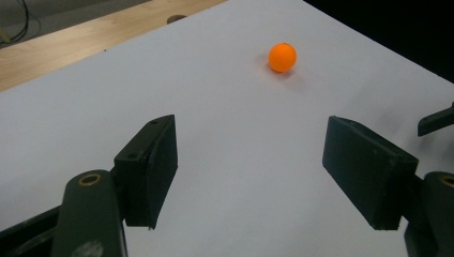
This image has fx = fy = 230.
Is the breadth of the small orange ball smaller than 8 cm? Answer yes or no.
Yes.

